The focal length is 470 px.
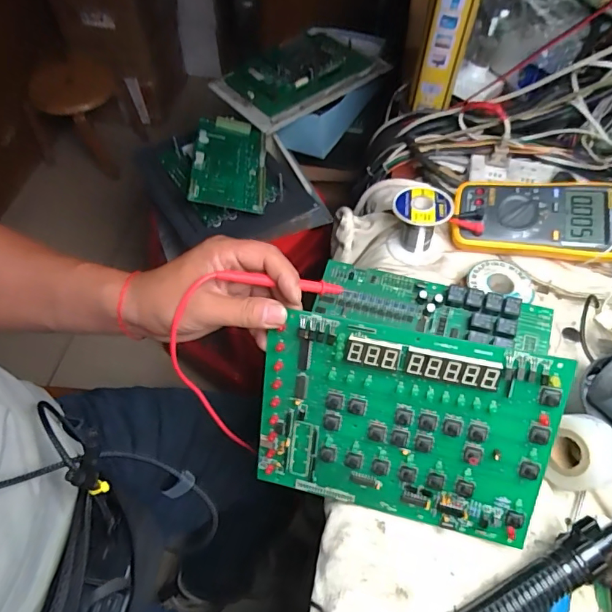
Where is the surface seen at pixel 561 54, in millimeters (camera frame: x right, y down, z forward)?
(373, -366, 683)

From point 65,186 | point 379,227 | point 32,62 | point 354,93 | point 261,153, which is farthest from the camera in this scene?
point 65,186

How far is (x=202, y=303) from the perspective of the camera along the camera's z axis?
1.122 feet

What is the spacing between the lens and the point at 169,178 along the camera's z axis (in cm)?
80.5

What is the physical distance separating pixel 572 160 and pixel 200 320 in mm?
540

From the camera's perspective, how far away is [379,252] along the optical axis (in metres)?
0.559

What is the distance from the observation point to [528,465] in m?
0.338

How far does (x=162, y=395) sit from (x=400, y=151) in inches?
18.26

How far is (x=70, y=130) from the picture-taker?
4.717ft

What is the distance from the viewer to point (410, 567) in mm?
362

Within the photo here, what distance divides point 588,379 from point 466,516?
0.186 meters

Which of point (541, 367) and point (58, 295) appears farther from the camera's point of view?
point (58, 295)

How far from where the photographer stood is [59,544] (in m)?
0.362

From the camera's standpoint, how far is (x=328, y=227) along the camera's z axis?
844 millimetres

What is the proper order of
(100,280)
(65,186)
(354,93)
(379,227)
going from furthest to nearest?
1. (65,186)
2. (354,93)
3. (379,227)
4. (100,280)

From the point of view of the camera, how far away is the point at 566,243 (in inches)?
20.36

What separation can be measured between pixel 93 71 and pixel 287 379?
1470 mm

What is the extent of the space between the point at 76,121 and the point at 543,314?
140.1cm

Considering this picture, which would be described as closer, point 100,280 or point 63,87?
point 100,280

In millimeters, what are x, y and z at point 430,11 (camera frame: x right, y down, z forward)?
(167, -396, 631)

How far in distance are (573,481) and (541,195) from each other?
1.005 feet

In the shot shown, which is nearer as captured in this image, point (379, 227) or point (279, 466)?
point (279, 466)

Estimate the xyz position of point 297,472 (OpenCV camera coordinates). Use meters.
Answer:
(-0.008, 0.142, 0.399)
